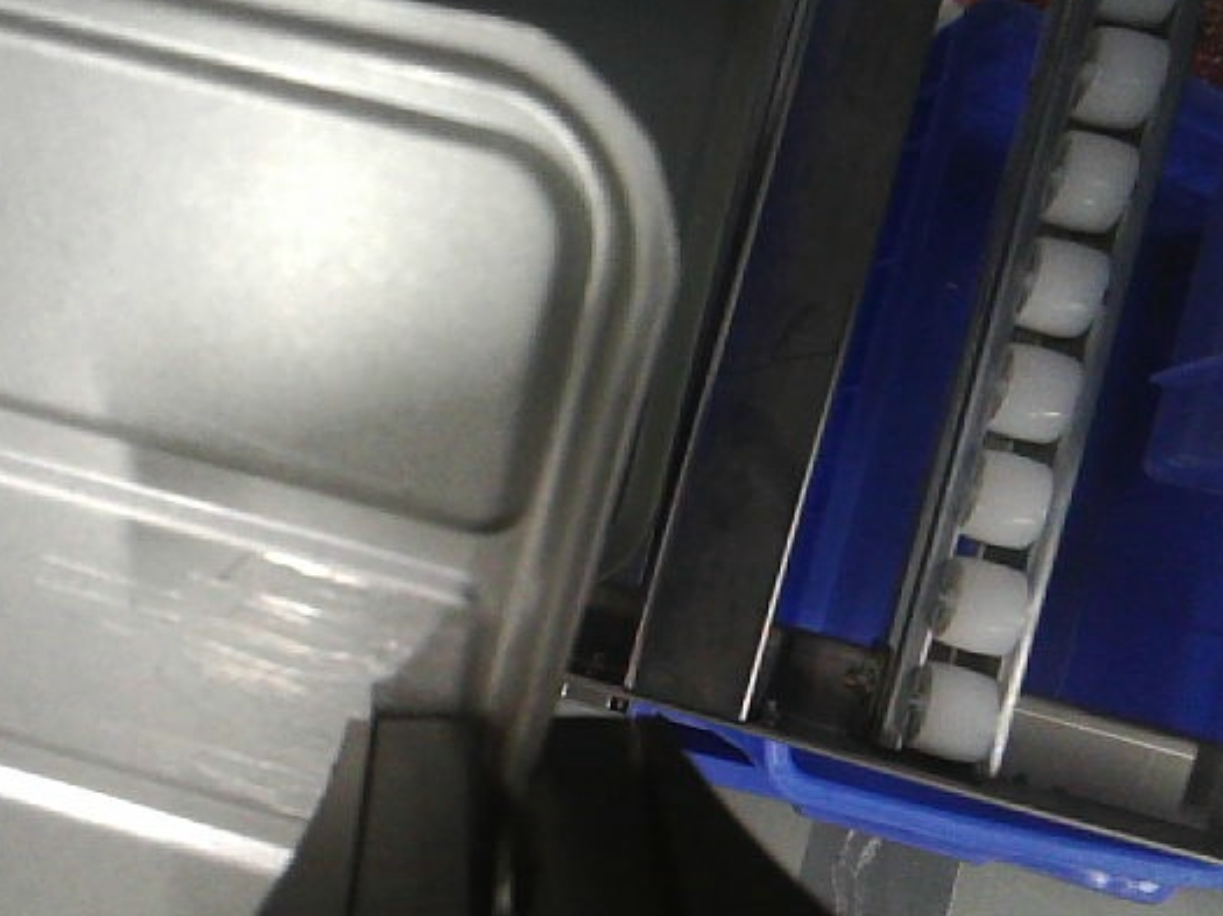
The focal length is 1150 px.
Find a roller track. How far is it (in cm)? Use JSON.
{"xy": [1040, 362], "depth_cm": 37.6}
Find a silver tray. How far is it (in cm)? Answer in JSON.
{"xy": [145, 362], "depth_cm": 11.9}
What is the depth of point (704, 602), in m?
0.35
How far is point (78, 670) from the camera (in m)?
0.13
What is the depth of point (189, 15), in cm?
11.0
